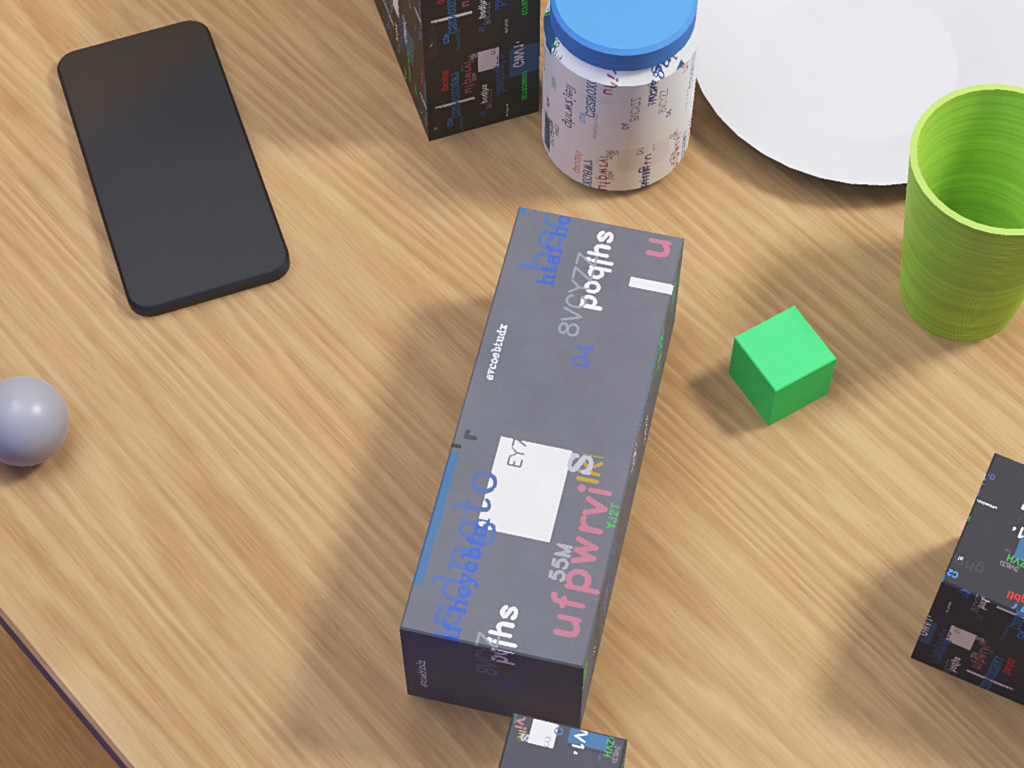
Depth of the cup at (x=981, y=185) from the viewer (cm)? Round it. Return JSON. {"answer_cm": 96}
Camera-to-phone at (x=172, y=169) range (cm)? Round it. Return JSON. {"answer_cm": 101}
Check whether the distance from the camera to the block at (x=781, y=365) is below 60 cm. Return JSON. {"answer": false}
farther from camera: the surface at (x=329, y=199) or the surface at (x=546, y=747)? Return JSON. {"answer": "surface at (x=329, y=199)"}
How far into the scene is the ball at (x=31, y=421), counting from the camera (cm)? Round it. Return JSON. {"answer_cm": 91}
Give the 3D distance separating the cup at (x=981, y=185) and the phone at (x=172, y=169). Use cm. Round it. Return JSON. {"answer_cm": 38}
